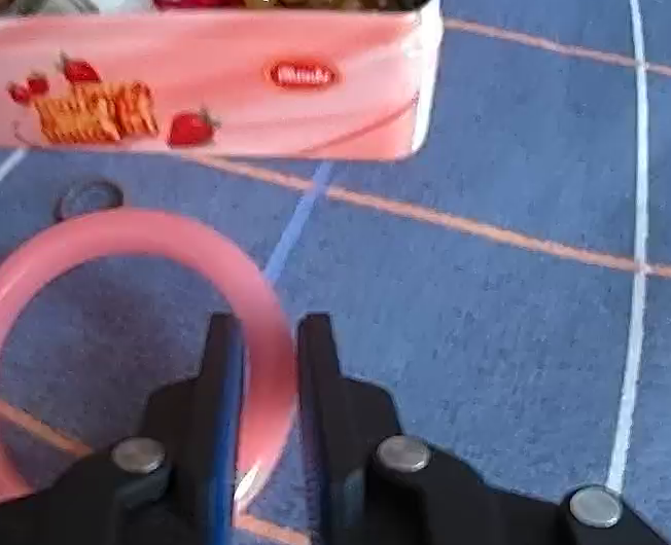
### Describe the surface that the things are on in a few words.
blue fabric with orange, white and light blue lines

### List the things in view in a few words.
pink strawberry-print tin, pink ring, small dark ring, black gripper, blue cloth

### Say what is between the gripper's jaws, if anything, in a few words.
a pink ring

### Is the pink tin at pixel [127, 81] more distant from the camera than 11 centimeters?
yep

